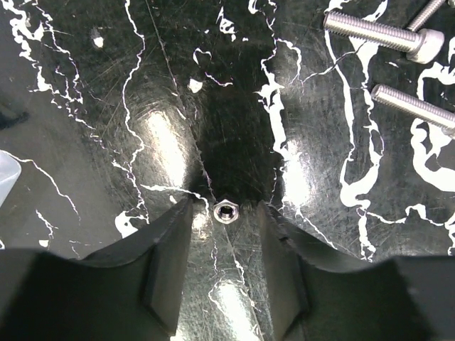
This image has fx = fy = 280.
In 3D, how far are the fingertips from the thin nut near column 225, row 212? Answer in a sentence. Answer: Distance is 0.9 centimetres.
